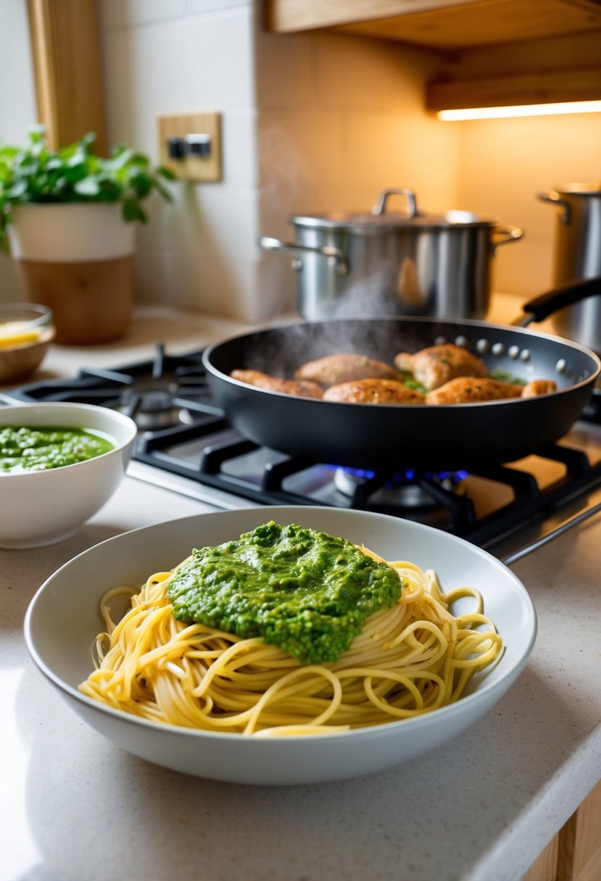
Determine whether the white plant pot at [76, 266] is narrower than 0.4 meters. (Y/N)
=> Y.
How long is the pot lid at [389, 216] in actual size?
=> 0.22 meters.
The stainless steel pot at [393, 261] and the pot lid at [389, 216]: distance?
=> 0.11 meters.
